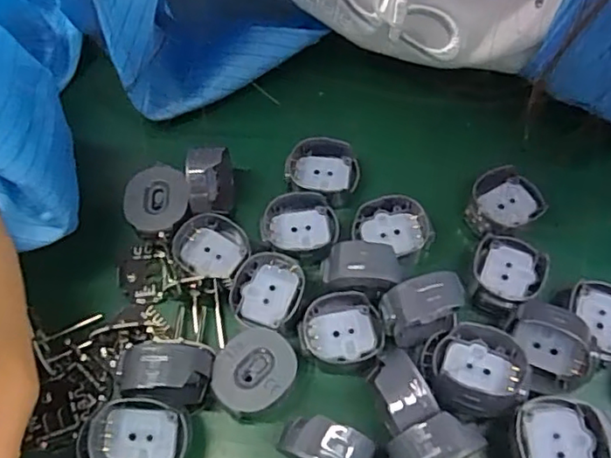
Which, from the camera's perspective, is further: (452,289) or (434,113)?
(434,113)

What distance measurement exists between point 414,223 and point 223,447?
0.105 metres

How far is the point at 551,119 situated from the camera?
258 millimetres

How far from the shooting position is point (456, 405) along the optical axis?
0.588 ft

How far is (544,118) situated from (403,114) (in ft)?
0.200

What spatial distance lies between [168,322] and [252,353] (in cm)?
3.8

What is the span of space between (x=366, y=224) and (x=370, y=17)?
81mm

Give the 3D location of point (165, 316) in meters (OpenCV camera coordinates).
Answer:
(-0.051, 0.032, 0.217)

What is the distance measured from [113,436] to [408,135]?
178 millimetres

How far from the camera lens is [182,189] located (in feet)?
0.748

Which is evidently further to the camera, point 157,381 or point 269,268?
point 269,268

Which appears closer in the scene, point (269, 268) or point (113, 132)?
point (269, 268)

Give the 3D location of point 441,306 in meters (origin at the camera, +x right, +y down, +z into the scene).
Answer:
(0.043, 0.024, 0.189)

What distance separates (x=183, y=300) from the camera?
8.59 inches

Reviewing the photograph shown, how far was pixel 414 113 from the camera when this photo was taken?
27.7 cm

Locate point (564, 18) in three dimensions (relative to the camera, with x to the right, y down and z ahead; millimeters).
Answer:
(78, -63, 180)

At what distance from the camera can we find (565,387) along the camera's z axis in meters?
0.190

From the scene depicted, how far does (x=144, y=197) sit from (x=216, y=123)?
0.192 feet

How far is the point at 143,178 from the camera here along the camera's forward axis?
0.759 ft

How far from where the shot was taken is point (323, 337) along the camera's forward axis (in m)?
0.205

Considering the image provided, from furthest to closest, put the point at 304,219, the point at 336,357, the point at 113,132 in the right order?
the point at 113,132, the point at 304,219, the point at 336,357

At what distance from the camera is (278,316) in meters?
0.210

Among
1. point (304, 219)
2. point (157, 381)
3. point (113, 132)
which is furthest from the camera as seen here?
point (113, 132)
